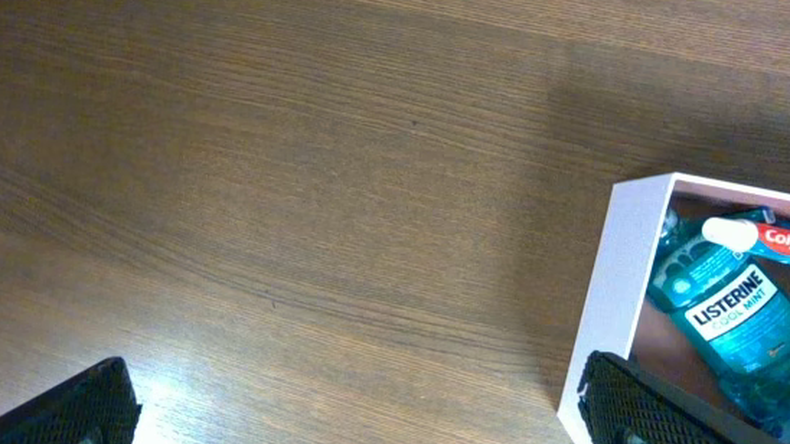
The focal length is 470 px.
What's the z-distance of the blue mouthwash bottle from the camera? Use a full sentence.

The image puts the blue mouthwash bottle at a depth of 12.4 inches.

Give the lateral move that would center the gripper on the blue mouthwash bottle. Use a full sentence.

The left/right gap between the gripper fingers and the blue mouthwash bottle measures 10.5 inches right.

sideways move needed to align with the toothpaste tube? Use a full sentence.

The lateral shift required before the jaws line up with the toothpaste tube is 10.8 inches right.

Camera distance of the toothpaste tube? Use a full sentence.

The camera depth at the toothpaste tube is 11.8 inches.

